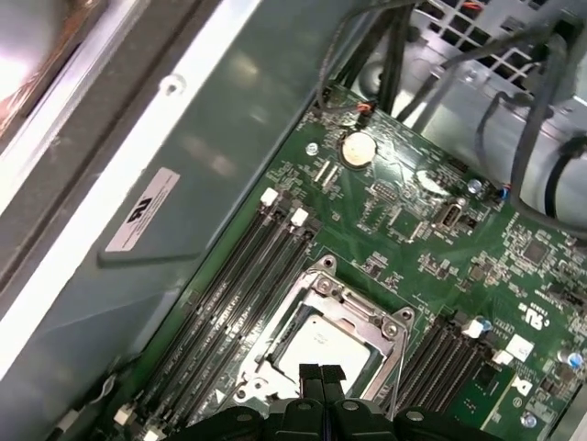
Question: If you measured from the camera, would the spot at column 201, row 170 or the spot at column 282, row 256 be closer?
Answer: the spot at column 201, row 170

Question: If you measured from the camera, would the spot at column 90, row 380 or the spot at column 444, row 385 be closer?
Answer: the spot at column 90, row 380

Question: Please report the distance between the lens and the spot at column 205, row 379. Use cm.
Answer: 21.5 centimeters

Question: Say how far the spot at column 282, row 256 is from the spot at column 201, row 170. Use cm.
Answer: 9.5 centimeters

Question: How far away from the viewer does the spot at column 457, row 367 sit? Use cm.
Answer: 20.9 centimeters

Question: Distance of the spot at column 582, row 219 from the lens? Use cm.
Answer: 23.0 centimeters

